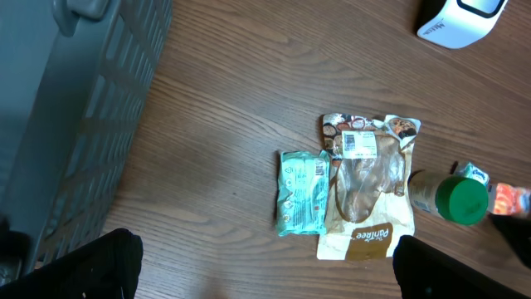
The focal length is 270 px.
Q1. Estimate the straight-line distance from the gripper tips to the jar @ (x=450, y=196). I need it in cm. Just the number.
A1. 36.7

Q2. How far is it, along the gripper's heading, from the fingertips to the pale green packet @ (x=304, y=166), in cm? Just the number.
A2. 26.2

Q3. Is the pale green packet @ (x=304, y=166) right of the gripper or left of it?
A3. right

